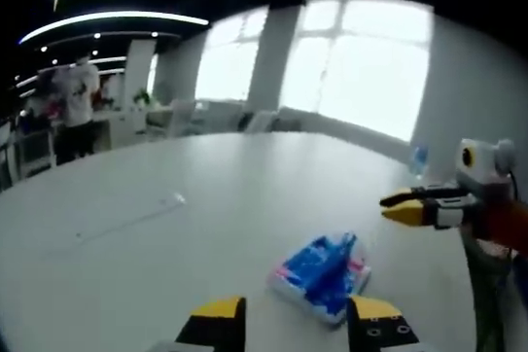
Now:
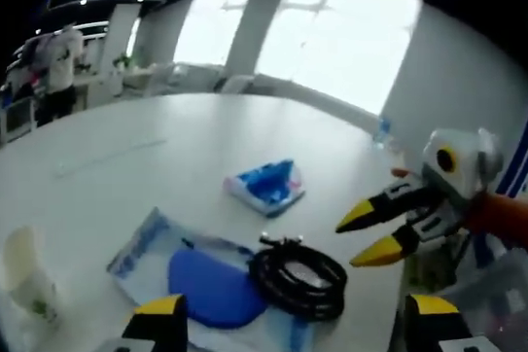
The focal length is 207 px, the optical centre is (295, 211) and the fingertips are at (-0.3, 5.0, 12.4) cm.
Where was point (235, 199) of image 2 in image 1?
[286, 302]
